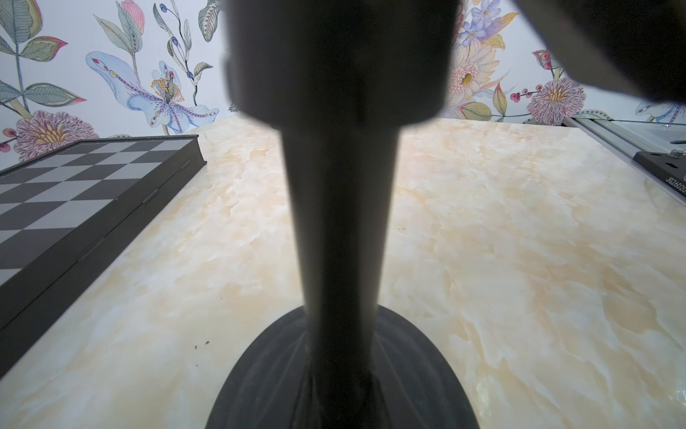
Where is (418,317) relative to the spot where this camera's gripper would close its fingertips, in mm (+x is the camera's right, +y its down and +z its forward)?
(49, 13, 55)

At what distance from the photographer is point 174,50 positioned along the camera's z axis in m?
0.47

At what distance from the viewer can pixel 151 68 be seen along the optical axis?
0.44 m

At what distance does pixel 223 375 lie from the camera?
12.6 centimetres

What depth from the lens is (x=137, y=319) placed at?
0.15m

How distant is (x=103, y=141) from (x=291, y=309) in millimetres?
351

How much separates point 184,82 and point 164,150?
1.000 feet

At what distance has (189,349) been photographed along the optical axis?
0.14 meters

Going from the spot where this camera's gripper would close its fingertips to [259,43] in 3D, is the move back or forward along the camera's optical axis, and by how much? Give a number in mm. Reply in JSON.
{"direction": "back", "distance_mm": 62}

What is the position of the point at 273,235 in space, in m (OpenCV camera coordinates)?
(-0.060, 0.022, 0.217)

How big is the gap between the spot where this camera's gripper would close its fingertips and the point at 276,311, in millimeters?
74

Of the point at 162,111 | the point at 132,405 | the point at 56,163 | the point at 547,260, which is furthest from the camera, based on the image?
the point at 162,111

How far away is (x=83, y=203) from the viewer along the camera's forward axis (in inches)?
7.47

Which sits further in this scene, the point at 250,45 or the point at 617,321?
the point at 617,321

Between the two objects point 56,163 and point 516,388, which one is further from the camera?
point 56,163

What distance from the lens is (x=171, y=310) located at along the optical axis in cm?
15.8

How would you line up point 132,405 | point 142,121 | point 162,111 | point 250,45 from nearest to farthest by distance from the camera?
point 250,45 → point 132,405 → point 142,121 → point 162,111

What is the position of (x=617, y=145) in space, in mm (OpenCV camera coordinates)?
(429, -92, 370)

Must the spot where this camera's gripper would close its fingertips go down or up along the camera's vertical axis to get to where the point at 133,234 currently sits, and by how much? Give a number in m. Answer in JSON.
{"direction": "up", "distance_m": 0.029}

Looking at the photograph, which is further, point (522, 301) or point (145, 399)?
point (522, 301)

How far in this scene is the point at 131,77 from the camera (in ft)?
1.36

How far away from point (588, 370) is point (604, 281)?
78 mm

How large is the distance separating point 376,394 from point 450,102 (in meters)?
0.62

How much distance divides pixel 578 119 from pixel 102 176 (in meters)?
0.76

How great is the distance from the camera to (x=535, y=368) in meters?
0.13

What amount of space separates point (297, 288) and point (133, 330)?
0.330 ft

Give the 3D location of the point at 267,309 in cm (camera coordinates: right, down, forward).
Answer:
(-4.7, 6.1, 15.7)
